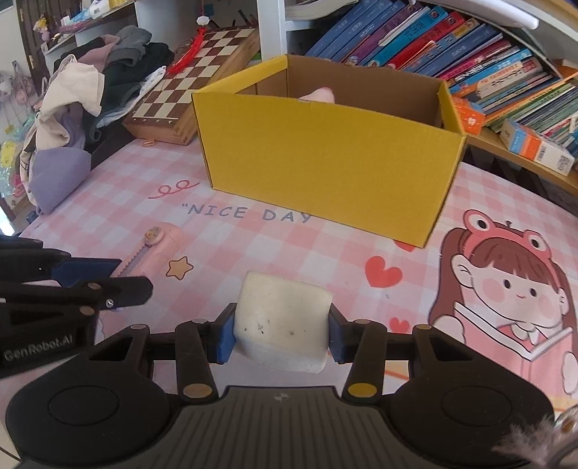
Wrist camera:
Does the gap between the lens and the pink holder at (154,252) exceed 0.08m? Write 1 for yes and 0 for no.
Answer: 1
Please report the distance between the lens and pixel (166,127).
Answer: Maybe 0.367m.
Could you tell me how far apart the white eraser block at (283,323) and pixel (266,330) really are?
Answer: About 0.008m.
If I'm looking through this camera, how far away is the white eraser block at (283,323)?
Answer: Roughly 0.123m from the viewpoint.
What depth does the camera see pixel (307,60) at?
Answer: That's 0.356m.
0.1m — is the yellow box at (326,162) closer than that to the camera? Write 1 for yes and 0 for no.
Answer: 0
